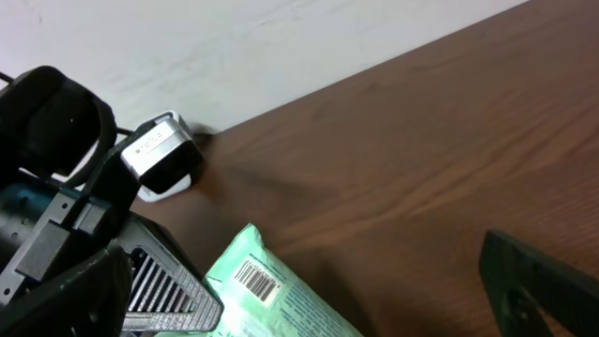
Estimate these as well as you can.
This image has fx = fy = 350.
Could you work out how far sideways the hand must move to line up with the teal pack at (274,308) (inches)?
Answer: 0.5 to the left
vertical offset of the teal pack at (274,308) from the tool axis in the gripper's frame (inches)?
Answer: 3.7 down
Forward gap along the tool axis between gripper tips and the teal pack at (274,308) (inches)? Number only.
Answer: 2.6
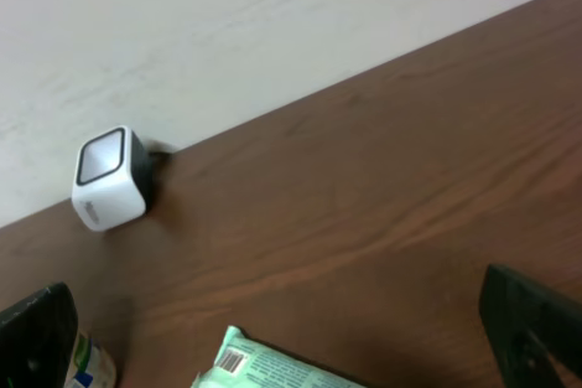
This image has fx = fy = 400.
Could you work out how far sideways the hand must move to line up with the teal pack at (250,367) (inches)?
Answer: 0.4 to the left
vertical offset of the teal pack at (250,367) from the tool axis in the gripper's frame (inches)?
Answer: 5.8 down
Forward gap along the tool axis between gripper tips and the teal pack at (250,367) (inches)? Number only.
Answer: 4.0
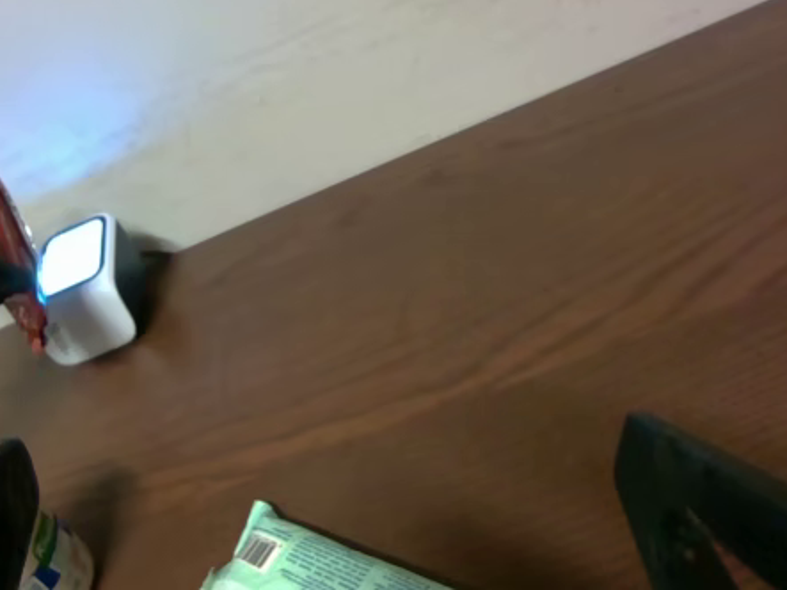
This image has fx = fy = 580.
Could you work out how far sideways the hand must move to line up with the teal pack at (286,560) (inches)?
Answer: 0.4 to the left
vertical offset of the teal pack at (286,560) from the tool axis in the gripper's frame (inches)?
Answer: 5.8 down
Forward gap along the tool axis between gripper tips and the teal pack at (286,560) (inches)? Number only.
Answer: 4.0
